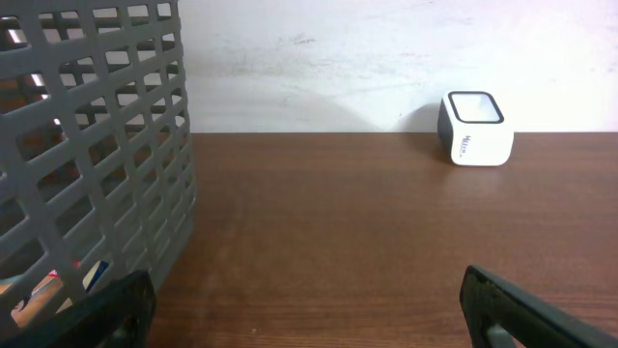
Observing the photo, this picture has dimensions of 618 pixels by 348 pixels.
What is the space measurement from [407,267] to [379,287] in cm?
4.2

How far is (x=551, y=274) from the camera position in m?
0.307

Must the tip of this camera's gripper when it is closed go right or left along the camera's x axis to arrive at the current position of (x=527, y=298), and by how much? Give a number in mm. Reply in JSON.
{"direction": "right", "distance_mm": 51}

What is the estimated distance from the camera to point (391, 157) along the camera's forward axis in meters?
0.530

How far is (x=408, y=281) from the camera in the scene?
0.994ft

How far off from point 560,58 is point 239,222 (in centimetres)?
61.1

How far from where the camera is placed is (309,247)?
0.345 m

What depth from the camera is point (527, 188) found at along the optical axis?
43.9 cm

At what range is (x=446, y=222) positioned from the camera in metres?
0.378

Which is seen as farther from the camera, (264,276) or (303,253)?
(303,253)

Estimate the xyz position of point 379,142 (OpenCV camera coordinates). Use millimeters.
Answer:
(129, -60, 581)

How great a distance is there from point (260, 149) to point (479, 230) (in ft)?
1.212

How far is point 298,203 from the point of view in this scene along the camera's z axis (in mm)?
420

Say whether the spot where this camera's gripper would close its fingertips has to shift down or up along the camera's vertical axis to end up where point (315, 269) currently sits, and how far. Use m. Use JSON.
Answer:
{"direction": "down", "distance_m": 0.062}

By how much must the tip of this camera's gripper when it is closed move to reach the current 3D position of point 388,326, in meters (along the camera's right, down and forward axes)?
(0.067, 0.094, 0.168)

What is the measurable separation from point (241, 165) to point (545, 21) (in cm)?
56.1

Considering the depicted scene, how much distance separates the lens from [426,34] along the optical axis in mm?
540

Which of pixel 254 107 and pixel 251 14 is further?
pixel 254 107

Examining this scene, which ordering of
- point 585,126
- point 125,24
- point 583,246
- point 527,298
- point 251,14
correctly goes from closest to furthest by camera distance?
point 527,298
point 125,24
point 583,246
point 251,14
point 585,126

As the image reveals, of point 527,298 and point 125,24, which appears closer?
point 527,298

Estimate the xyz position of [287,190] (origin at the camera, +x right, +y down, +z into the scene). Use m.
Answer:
(-0.033, 0.023, 0.447)

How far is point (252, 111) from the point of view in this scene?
2.061 ft

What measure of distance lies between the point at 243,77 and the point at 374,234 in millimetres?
398

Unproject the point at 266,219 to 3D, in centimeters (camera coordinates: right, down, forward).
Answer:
(-5.4, 5.6, 39.0)

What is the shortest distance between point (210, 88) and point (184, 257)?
380mm

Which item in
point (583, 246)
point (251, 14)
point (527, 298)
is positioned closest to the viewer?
point (527, 298)

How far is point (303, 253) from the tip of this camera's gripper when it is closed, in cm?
24.8
